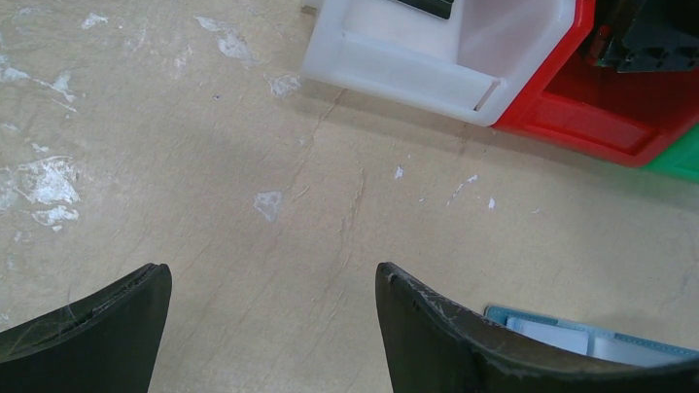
If you pull the red plastic bin seen at 611,115 toward the centre of the photo, on which side of it are you, left or right?
(1) left
(2) right
(1)
Should the camera pan right to bring the red plastic bin seen at 611,115 to the centre of the shot?
(1) no
(2) yes
(2)
